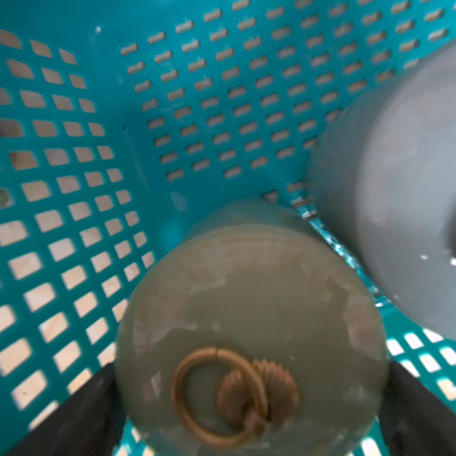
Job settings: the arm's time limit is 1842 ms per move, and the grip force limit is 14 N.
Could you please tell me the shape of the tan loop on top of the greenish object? It is a round ring.
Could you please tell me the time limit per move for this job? The time limit is 1842 ms per move.
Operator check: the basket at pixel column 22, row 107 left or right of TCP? left
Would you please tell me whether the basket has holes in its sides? Yes, it does.
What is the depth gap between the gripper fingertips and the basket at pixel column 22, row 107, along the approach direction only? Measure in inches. 1.9
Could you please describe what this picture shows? A glossy greenish-grey rounded object with a tan ring on top and a shiny pale grey object sit in a teal plastic basket with many small holes.
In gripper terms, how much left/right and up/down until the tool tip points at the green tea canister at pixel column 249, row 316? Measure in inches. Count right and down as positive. (0.0, -1.3)
